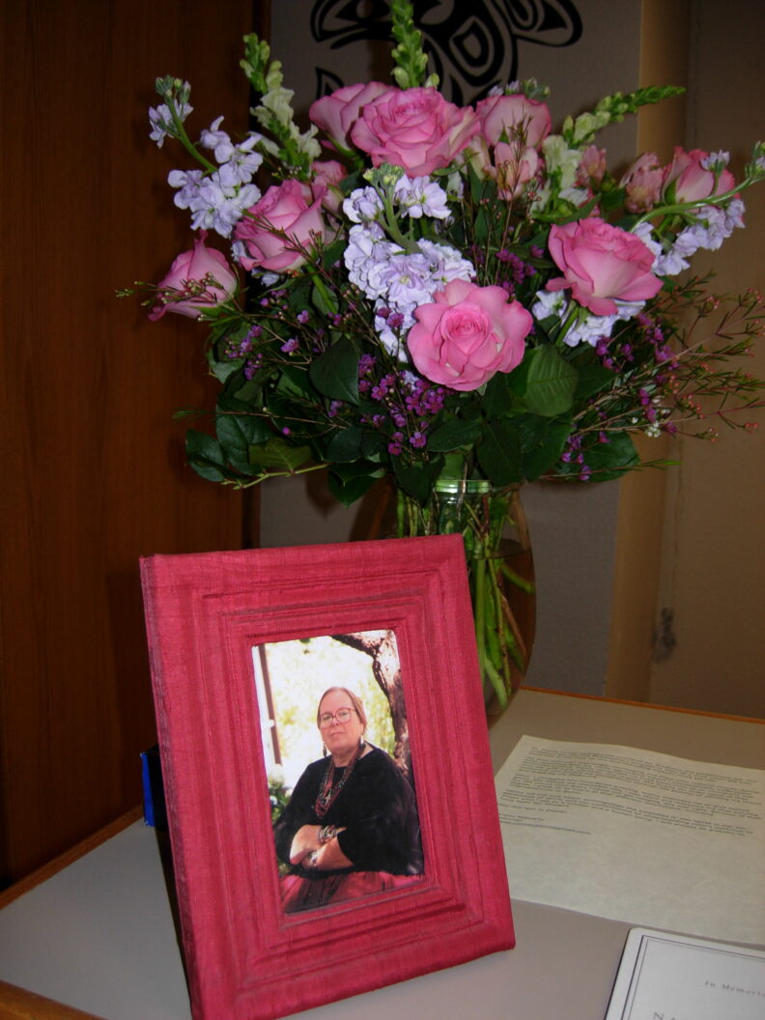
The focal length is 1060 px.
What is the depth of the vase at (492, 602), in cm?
80.2
